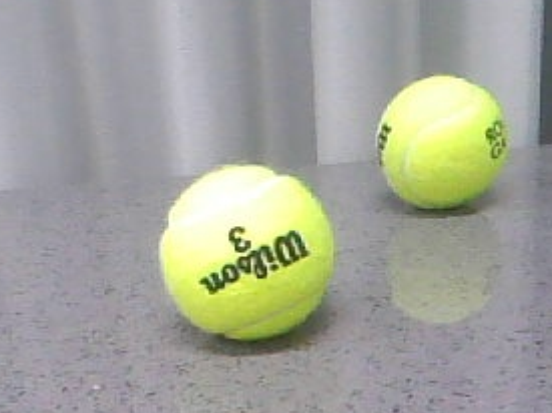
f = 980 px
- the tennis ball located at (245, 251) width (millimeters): 67
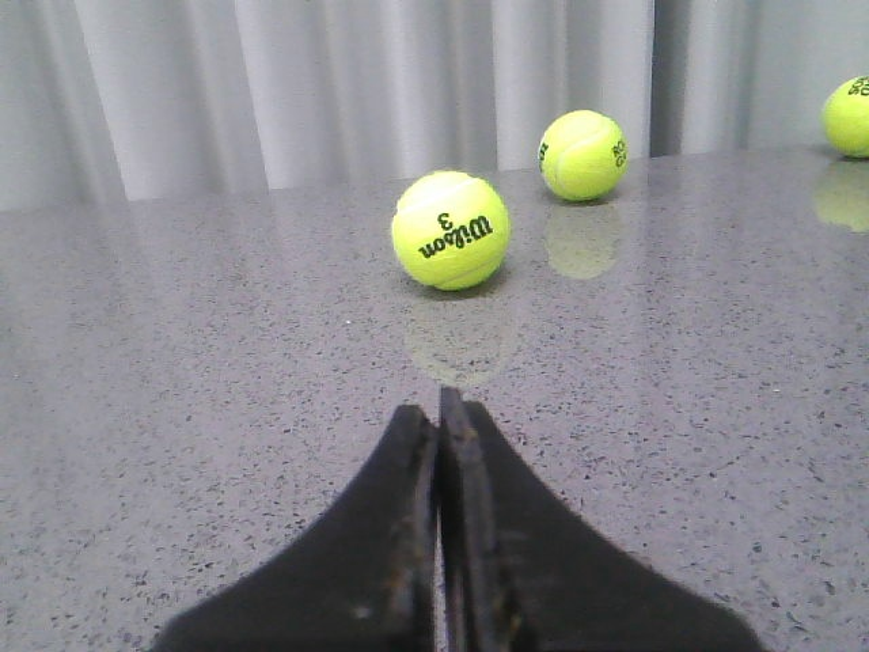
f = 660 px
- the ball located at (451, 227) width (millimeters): 68
